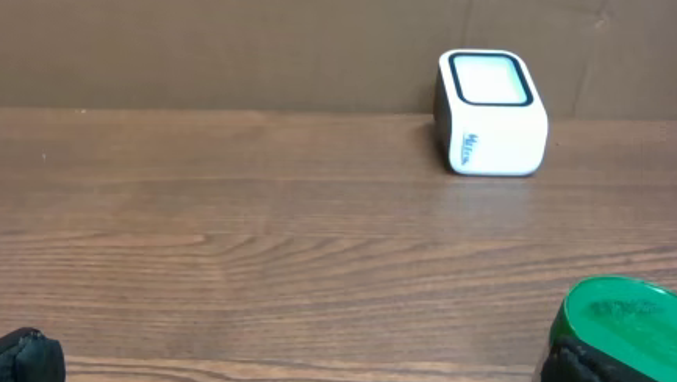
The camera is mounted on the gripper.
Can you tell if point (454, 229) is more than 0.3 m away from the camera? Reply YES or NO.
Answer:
YES
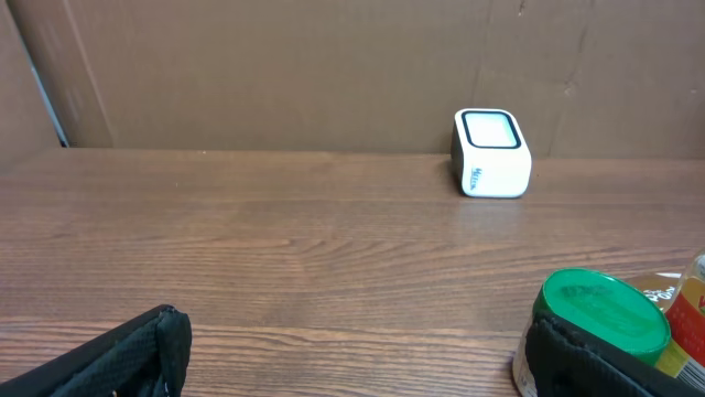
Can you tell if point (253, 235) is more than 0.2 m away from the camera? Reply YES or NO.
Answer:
YES
